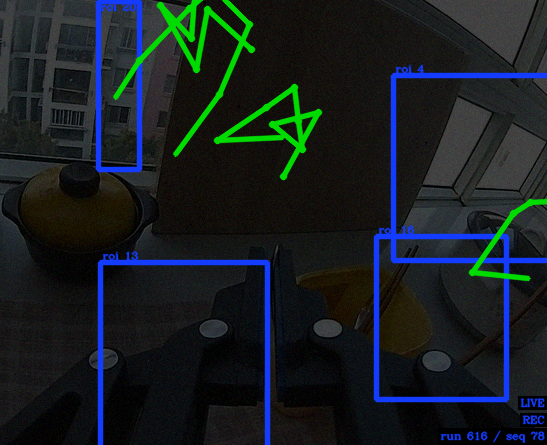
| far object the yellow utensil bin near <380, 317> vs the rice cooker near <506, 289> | the rice cooker |
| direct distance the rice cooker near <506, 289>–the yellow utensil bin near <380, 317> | 25 cm |
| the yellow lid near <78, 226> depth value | 34 cm |
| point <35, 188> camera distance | 34 cm |
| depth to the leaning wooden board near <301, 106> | 49 cm |
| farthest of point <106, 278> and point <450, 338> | point <450, 338> |
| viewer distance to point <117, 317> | 37 cm |
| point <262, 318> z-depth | 9 cm |
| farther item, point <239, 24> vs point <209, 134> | point <209, 134> |
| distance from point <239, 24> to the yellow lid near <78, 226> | 30 cm |
